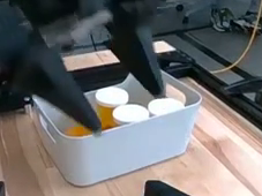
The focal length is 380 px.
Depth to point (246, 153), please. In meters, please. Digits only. 0.532
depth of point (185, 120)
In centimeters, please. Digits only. 48.4
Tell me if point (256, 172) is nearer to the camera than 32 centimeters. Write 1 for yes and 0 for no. 0
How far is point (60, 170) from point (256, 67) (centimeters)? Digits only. 252.5
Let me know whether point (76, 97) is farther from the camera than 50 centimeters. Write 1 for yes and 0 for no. 0
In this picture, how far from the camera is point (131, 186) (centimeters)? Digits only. 46.3
